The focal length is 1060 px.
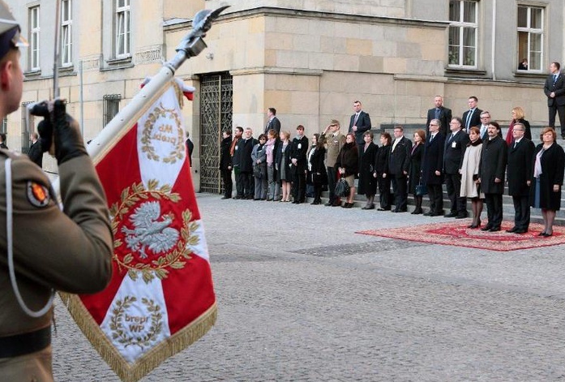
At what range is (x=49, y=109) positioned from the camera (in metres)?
2.85

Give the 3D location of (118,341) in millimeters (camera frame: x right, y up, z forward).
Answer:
(-621, -572, 4006)

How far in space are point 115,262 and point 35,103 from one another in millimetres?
1205

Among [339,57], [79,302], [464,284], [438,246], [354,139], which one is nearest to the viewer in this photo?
[79,302]

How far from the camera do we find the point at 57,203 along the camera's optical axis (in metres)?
2.58

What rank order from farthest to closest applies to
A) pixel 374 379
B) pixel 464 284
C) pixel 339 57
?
pixel 339 57 → pixel 464 284 → pixel 374 379

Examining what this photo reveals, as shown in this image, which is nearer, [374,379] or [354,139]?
[374,379]

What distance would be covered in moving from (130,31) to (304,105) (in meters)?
8.90

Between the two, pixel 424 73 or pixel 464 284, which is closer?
pixel 464 284

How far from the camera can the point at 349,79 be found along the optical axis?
2913 centimetres

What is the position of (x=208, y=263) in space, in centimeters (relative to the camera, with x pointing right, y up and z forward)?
(-29, -29, 419)

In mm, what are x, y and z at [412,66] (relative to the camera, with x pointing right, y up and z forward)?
(3729, 3566, 30350)

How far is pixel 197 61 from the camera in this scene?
29.8 m

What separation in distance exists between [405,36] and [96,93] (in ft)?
38.6

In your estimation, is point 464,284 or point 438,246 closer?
point 464,284

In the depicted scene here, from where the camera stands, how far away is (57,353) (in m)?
7.72

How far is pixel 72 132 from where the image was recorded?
9.24 ft

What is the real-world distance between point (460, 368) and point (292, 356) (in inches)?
47.3

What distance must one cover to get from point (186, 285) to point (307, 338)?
4369 millimetres

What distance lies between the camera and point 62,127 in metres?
2.82

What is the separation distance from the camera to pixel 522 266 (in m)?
13.9

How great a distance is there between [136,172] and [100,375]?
3.26m

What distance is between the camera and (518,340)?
8.48 metres
